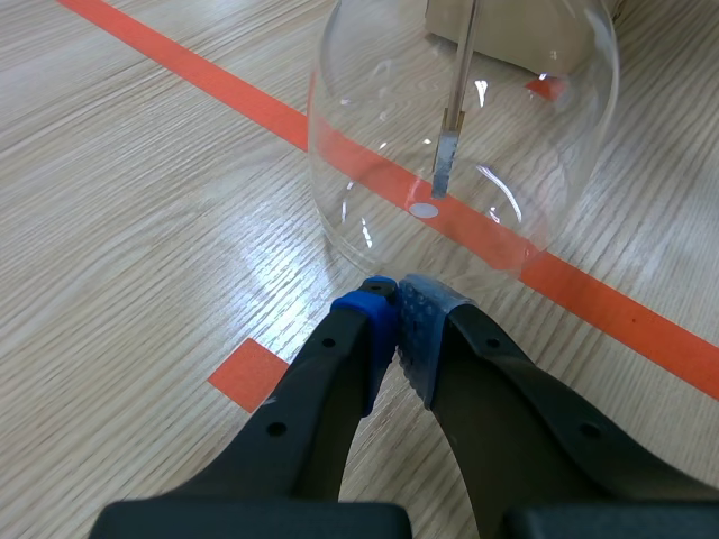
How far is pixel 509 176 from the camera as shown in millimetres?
198

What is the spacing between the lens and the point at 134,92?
0.747 feet

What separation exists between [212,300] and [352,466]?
0.250 ft

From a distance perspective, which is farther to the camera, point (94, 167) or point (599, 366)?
point (94, 167)

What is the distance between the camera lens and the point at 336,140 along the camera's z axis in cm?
20.7

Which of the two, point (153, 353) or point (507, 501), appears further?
point (153, 353)

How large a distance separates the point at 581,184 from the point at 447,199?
2.48 inches

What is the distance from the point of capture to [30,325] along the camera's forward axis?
0.153 meters

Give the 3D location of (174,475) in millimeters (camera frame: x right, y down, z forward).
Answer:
(-55, 58, 128)

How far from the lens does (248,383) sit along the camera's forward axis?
144mm

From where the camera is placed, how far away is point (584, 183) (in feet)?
0.649

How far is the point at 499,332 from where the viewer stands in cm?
11.5

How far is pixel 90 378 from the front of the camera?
0.143 m

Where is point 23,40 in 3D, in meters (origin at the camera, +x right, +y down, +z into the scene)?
(-0.198, -0.138, 0.254)

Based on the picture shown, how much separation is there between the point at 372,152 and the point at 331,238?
0.175ft

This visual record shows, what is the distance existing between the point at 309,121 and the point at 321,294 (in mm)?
99

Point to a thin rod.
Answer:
(458, 67)

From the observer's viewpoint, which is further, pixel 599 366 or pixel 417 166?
pixel 417 166
